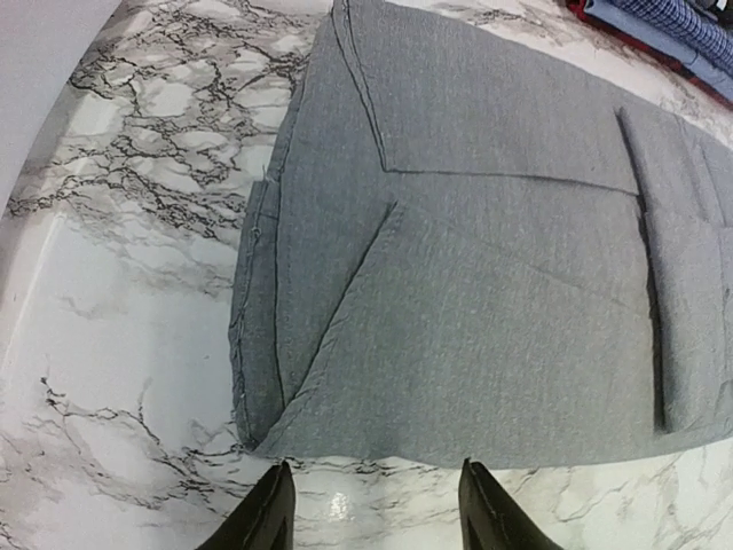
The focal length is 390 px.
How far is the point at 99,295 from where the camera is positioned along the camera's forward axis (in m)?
0.14

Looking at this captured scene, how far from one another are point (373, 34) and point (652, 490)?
0.33 meters

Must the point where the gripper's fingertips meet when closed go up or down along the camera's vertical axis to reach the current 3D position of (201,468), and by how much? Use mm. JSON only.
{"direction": "down", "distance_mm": 24}

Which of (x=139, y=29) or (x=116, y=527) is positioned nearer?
(x=116, y=527)

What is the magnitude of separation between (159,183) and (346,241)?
89mm

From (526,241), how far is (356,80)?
0.391ft

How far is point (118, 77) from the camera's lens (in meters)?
0.15

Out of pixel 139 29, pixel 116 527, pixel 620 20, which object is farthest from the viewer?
pixel 620 20

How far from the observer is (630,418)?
18.4 centimetres

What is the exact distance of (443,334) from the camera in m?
0.17

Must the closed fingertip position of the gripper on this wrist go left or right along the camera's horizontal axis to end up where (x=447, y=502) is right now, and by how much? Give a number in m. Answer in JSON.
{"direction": "right", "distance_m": 0.033}

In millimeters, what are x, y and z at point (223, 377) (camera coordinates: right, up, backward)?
(-61, -38, -146)

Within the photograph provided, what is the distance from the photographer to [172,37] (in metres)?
0.16

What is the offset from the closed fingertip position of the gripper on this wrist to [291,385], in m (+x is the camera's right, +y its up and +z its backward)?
(-0.034, 0.012, -0.056)

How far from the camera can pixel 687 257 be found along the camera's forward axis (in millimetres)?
194

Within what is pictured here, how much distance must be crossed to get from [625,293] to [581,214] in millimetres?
55

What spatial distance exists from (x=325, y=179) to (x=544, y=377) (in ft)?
0.46

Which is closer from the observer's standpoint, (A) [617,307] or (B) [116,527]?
(B) [116,527]

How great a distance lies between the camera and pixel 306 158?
16.7 cm

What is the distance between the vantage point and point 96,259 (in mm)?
140

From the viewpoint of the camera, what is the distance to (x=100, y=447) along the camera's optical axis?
12.8cm

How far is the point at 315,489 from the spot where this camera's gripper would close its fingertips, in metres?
0.07

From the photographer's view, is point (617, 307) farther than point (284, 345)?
Yes

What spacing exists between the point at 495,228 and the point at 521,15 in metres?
0.18

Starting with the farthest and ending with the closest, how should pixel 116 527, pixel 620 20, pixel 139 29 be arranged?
1. pixel 620 20
2. pixel 139 29
3. pixel 116 527

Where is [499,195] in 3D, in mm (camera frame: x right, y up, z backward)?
(64, 44, -186)

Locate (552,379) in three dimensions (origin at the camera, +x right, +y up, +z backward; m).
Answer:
(0.089, -0.049, -0.175)
